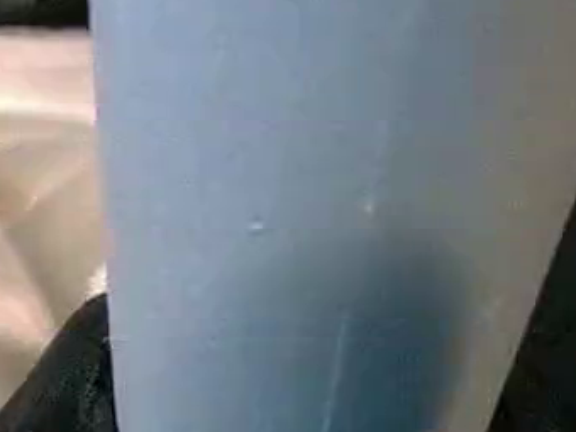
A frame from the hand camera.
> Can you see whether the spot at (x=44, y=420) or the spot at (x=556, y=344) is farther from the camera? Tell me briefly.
The spot at (x=556, y=344), it's more distant.
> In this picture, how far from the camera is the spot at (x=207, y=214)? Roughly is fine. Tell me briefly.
50 millimeters, roughly.
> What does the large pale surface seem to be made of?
It looks like smooth plastic or a painted material, though it's hard to be sure.
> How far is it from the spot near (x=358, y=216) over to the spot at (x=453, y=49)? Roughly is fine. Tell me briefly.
Around 12 millimeters.
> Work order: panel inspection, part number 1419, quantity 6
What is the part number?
1419
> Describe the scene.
A smooth, pale bluish-grey surface fills most of the close-up view, with a darker shadowy area toward the bottom and a few small marks. Something shiny and beige shows on the left. Dark shapes sit at the lower left and right edges.
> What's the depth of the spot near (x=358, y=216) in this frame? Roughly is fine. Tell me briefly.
I'd say 47 millimeters.
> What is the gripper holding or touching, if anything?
Unclear; possibly the thing filling the view
